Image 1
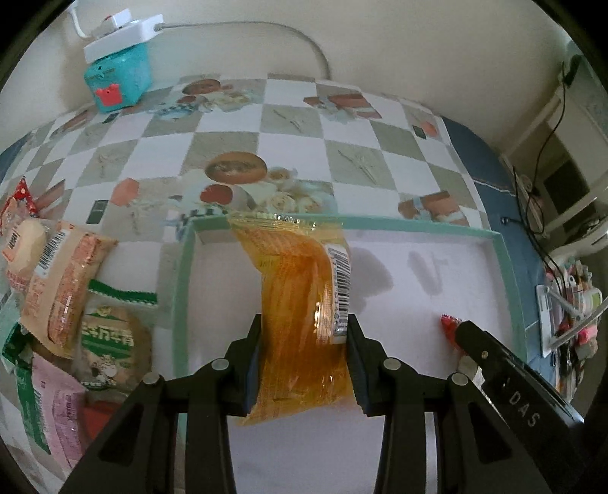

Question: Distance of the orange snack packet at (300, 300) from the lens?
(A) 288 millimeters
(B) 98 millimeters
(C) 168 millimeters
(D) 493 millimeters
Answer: B

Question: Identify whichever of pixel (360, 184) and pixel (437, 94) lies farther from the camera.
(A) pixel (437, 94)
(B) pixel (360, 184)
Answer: A

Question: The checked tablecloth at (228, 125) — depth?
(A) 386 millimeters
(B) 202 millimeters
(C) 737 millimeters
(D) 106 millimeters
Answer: B

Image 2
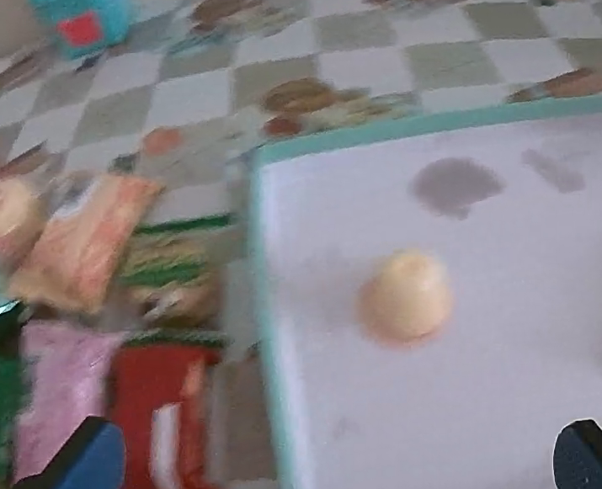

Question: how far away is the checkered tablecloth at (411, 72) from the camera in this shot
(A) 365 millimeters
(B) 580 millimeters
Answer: A

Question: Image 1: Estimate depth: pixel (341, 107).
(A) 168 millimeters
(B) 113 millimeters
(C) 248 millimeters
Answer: C

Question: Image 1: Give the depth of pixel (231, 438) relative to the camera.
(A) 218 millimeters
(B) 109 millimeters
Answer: B

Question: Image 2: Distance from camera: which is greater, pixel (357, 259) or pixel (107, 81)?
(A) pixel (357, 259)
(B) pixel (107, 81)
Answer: B

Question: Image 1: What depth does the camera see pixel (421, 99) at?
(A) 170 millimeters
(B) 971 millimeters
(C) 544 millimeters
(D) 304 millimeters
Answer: D

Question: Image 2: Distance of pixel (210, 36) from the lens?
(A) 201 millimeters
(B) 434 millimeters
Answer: B

